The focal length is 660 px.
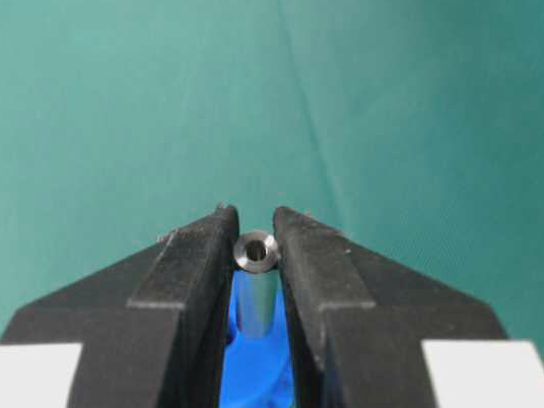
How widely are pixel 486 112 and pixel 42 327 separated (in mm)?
284

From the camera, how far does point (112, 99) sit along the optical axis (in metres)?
0.299

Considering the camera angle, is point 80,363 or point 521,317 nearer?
point 80,363

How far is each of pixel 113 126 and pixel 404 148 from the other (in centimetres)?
13.3

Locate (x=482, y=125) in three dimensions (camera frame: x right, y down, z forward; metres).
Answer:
(0.101, -0.038, 0.318)

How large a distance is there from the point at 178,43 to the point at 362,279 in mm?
247

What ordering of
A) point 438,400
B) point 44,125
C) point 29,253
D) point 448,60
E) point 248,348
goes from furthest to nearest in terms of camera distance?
point 448,60
point 44,125
point 29,253
point 248,348
point 438,400

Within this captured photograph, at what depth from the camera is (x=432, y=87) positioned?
1.067ft

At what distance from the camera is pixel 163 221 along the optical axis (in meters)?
0.274

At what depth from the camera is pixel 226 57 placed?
0.319 m

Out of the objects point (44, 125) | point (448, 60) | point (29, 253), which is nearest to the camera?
point (29, 253)

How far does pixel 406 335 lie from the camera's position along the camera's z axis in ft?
0.255

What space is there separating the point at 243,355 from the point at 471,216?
0.137 m

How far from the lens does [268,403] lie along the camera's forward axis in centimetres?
21.5

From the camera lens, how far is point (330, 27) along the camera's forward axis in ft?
1.100

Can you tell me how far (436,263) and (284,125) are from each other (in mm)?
92

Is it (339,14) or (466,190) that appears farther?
(339,14)

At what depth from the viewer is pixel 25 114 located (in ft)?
0.952

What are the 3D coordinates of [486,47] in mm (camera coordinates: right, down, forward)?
(111, -81, 342)

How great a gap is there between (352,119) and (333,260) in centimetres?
21.3

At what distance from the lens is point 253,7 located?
336mm

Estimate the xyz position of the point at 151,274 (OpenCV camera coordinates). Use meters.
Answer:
(-0.018, 0.010, 0.097)

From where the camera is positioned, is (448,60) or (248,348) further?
(448,60)
